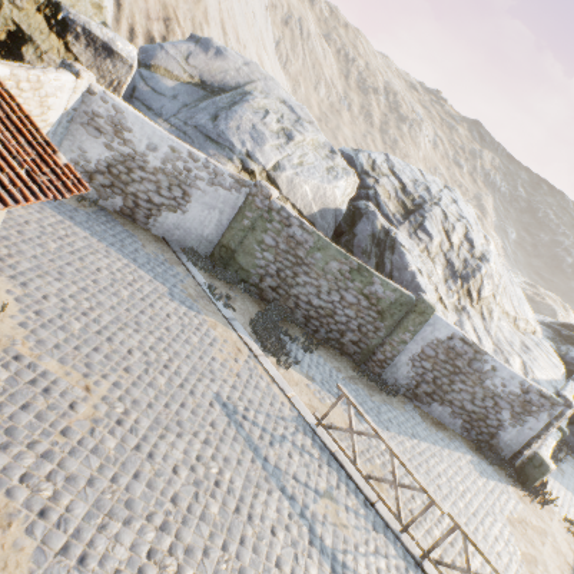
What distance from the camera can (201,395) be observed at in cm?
974

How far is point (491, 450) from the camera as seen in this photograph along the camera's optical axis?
51.9 ft

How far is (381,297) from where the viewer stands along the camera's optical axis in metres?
14.7

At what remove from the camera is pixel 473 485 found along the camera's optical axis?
1335cm

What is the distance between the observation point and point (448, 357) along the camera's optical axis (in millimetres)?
14997

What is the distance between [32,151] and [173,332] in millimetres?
5423

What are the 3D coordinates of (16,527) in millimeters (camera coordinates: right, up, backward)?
(-3316, -2958, -5815)

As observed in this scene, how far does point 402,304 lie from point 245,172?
6.75m

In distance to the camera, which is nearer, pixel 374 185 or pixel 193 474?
pixel 193 474

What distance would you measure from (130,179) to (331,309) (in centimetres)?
743

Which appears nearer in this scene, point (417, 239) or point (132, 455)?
point (132, 455)

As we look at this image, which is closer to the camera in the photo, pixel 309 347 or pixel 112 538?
pixel 112 538

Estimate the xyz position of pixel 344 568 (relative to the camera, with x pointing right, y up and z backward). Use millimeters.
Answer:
(1040, -5014, -8146)

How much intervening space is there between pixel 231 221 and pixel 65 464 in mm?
9306

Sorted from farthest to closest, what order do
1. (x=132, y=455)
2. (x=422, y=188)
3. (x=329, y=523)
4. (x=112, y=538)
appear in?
(x=422, y=188)
(x=329, y=523)
(x=132, y=455)
(x=112, y=538)

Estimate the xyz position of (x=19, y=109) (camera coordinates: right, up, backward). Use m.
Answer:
(-3.89, 2.60, -6.87)

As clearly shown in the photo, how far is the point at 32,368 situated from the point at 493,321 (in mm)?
19779

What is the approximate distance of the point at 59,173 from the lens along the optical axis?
22.1 feet

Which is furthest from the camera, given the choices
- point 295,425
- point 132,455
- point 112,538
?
point 295,425

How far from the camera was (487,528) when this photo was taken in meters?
11.9

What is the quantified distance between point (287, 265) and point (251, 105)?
6.64m

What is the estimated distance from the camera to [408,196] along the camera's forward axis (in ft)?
76.6

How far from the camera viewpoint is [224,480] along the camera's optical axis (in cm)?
825
